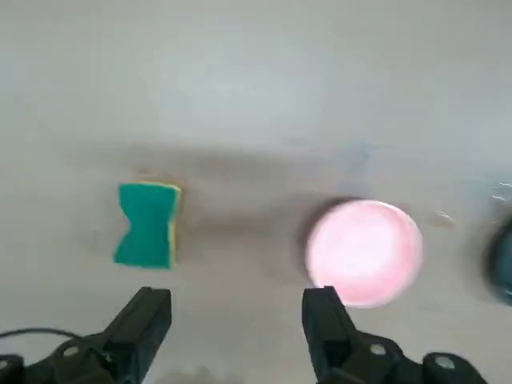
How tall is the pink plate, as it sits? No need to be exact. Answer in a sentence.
The pink plate stands 2 inches high.
